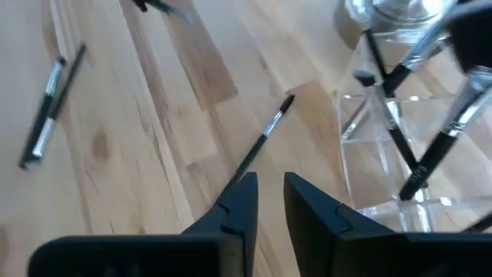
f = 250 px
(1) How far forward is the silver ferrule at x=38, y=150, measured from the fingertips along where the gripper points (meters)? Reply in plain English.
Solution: 0.135 m ahead.
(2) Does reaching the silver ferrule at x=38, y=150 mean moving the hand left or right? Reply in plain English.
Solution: Left, that's it.
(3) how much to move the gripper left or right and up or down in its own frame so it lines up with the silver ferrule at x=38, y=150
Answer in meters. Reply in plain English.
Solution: It's 0.227 m to the left and 0.044 m down.
